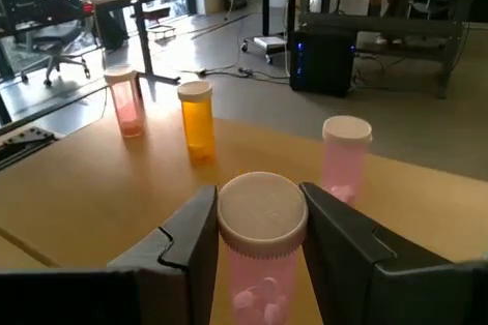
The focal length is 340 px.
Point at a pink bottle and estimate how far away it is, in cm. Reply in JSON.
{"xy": [348, 129], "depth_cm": 18.7}
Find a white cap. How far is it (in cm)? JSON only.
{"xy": [262, 208], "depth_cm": 9.1}
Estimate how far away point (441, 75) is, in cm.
259.3
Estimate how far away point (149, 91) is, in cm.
290.4
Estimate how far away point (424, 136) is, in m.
2.151
